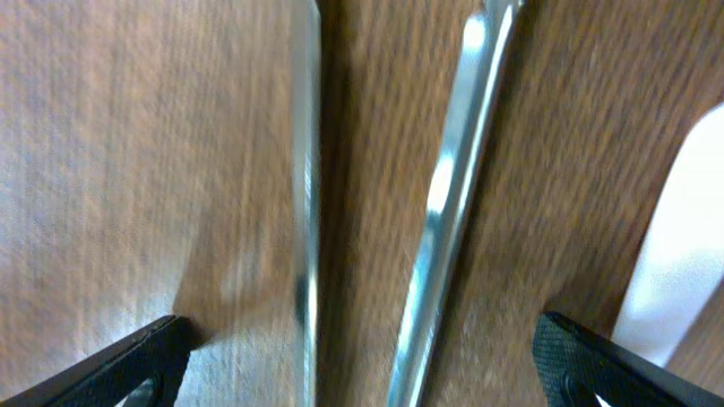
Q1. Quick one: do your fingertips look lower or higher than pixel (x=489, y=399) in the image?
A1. Higher

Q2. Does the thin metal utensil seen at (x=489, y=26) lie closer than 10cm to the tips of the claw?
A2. Yes

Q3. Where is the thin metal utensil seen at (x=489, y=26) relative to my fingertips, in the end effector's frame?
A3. Right: 2.6cm, then up: 7.2cm, then forward: 1.2cm

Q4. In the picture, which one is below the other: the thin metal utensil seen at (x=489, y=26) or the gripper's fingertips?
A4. The gripper's fingertips

